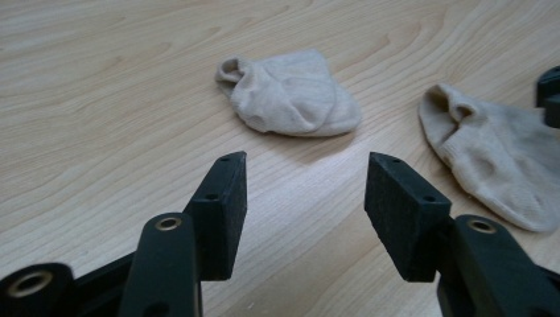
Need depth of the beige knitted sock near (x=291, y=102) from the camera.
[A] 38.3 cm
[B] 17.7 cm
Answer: B
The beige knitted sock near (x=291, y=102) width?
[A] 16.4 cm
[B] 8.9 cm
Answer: B
